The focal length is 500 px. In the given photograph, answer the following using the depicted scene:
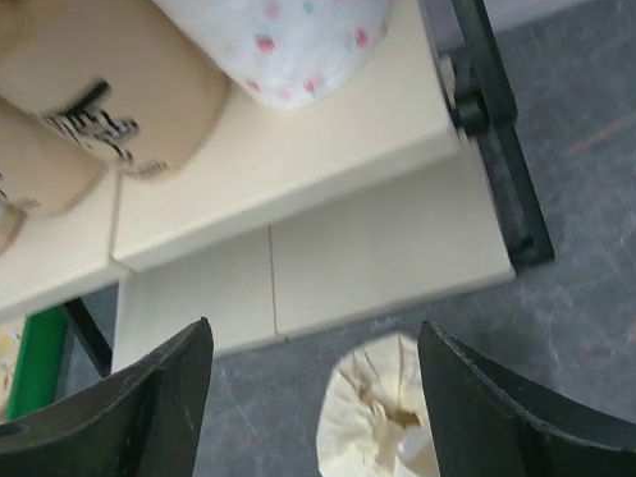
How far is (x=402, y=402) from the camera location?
32.2cm

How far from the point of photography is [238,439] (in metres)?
0.50

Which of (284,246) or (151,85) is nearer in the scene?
(151,85)

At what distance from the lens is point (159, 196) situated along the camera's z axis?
1.111 feet

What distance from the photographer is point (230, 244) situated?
1.889 ft

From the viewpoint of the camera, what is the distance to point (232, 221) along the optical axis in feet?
1.01

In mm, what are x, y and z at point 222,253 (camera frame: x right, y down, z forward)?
(-110, 18, 577)

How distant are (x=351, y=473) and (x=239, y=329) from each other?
0.24 m

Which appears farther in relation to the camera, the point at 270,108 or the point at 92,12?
the point at 270,108

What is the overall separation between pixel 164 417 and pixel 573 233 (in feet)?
1.35

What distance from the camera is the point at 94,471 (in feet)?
0.23

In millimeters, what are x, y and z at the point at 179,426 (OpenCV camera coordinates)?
(-32, 43, 113)

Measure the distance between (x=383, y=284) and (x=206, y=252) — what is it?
231 millimetres

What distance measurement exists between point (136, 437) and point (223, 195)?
23.2 cm

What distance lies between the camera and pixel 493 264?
0.42 meters

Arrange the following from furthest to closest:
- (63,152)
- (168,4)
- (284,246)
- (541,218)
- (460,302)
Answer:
(284,246) → (460,302) → (541,218) → (63,152) → (168,4)

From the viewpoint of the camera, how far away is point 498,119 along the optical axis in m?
0.25

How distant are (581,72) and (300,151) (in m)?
0.34

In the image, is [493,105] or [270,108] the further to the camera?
[270,108]

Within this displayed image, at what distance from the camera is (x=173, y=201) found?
329 mm

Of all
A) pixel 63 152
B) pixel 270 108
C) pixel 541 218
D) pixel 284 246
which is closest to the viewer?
pixel 270 108

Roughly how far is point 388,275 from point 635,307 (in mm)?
201

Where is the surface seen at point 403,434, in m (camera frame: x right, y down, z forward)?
(0.056, 0.128, 0.319)
